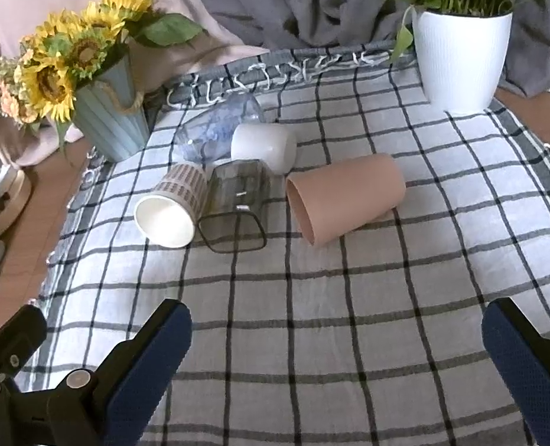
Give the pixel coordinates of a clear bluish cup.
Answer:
[217,127]

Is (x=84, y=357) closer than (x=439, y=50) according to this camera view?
Yes

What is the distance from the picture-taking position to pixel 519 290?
273 mm

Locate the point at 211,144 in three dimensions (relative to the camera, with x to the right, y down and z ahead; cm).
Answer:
(-9.0, -10.8, 49.6)

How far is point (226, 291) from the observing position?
0.366m

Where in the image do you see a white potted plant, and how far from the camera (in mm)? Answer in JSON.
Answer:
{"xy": [463, 58], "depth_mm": 377}

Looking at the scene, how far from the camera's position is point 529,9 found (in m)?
0.363

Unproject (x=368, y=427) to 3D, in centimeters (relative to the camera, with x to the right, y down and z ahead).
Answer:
(6.6, 16.2, 24.5)

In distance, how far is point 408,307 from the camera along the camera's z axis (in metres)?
0.301

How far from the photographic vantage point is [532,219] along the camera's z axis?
0.312 m

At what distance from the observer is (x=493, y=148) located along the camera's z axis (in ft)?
1.278

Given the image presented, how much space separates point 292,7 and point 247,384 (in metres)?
0.549

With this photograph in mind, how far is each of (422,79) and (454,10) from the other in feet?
0.415

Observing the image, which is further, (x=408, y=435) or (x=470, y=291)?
(x=470, y=291)

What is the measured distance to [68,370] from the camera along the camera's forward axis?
346 mm

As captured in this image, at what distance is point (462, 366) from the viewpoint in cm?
25.1

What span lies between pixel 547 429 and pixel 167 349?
0.101 m

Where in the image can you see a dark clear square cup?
(237, 208)

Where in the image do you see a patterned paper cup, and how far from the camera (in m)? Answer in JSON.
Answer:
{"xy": [171, 203], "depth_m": 0.384}

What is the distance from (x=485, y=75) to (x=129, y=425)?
1.666ft

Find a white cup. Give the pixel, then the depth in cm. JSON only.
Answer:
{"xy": [264, 144], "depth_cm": 41.5}

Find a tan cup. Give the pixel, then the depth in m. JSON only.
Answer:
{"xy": [345, 198], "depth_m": 0.330}

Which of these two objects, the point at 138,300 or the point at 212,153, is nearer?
the point at 138,300
